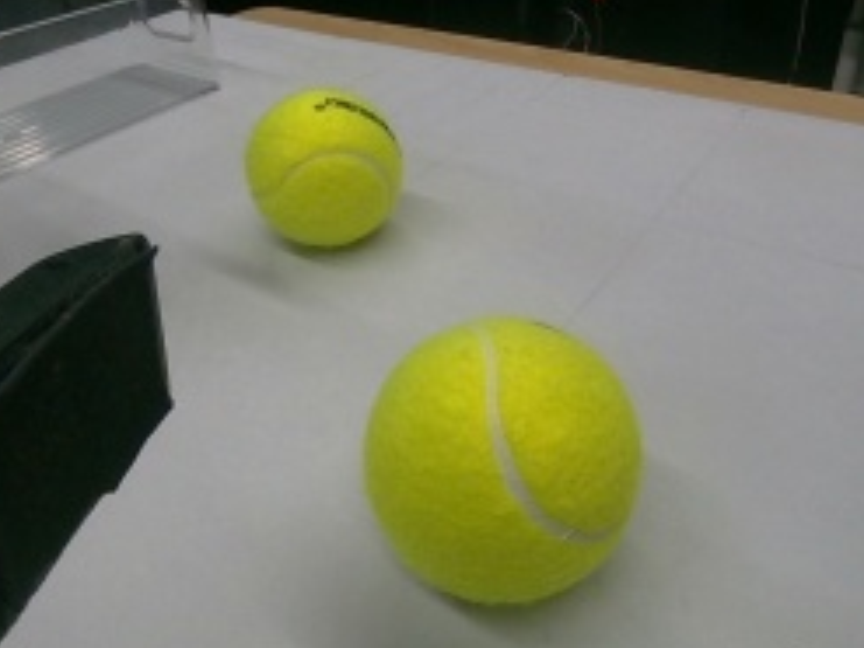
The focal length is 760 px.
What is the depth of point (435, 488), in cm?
15.7
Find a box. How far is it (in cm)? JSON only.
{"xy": [40, 61], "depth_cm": 40.1}
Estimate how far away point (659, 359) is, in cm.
26.0
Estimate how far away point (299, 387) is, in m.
0.256
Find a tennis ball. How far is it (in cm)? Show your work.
Location: (505, 429)
Opposite edges: (501, 316), (501, 600)
Size in the image = 600 - 316 = 284 px
True size ≈ 6.1 cm
Depth = focal length * true size / size in the image = 760 * 6.1 / 284 = 16.3 cm
